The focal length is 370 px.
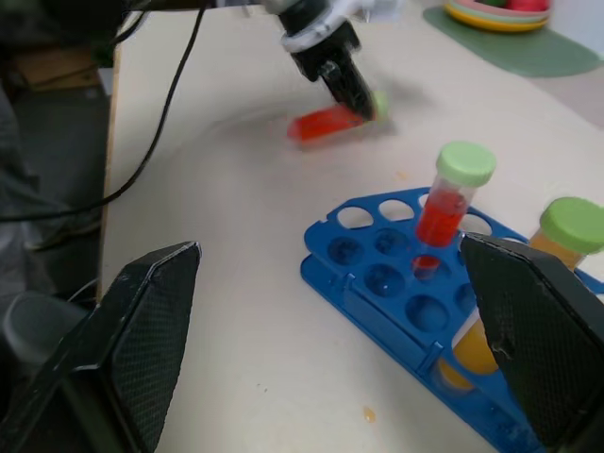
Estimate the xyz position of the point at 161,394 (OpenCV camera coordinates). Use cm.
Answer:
(-2.7, 3.3, 7.2)

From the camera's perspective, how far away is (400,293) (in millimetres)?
246

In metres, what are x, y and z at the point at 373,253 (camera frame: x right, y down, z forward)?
(0.055, 0.021, 0.268)

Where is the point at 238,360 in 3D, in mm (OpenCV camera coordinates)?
(-40, 92, 253)

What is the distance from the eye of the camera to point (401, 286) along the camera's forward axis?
251mm

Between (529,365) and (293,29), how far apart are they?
34.7cm

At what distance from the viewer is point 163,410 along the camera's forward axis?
0.073 m

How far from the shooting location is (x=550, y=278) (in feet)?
0.226

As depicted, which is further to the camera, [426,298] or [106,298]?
[426,298]

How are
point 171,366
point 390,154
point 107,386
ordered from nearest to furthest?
1. point 107,386
2. point 171,366
3. point 390,154

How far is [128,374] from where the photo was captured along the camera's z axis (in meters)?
0.060

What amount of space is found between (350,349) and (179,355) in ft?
0.642

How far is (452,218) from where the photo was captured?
0.256 meters

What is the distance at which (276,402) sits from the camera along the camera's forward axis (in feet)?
0.769

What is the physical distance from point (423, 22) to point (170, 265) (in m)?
0.773

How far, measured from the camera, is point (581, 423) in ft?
0.196

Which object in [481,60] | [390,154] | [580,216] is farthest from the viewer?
[481,60]

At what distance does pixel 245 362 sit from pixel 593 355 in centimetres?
22.3

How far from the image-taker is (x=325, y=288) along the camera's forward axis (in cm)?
28.9

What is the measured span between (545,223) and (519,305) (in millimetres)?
151

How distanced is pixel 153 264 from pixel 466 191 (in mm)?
212

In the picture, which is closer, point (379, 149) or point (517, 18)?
point (379, 149)

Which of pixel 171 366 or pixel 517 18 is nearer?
pixel 171 366
